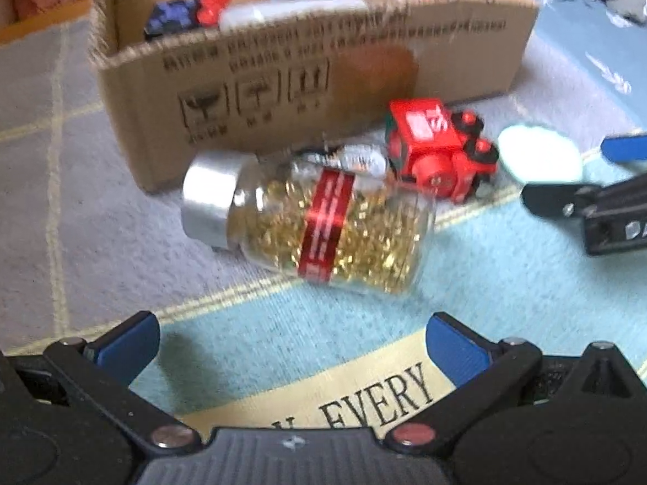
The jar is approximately 4.2cm in width.
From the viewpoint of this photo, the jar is 14.0cm away.
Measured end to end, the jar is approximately 9.0cm.
